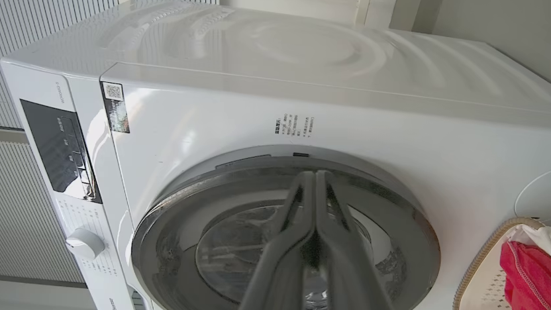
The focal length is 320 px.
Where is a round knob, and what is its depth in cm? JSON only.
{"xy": [85, 246], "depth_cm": 53.1}
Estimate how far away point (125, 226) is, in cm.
50.7
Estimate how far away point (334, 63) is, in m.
0.521
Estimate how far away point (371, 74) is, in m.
0.505
